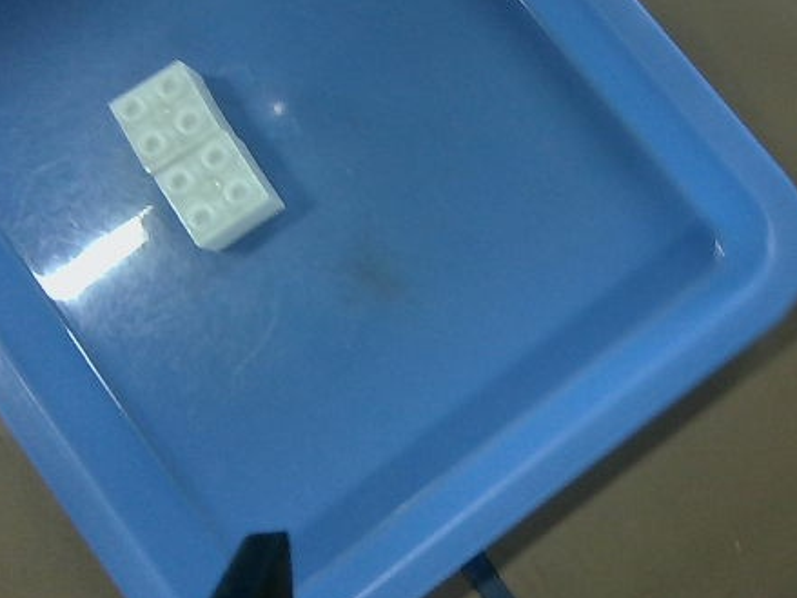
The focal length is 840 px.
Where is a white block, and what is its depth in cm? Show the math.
Position in the image: (220, 197)
Opposite edges: (145, 81), (245, 233)
Apparent span = √((245 − 145)² + (233 − 81)²) = 182 px
Physical span ≈ 6.8 cm
Depth = focal length × physical span / apparent span = 840 × 6.8 / 182 = 31.4 cm
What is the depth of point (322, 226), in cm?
32.5
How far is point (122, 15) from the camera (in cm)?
34.1
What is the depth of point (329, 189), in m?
0.326
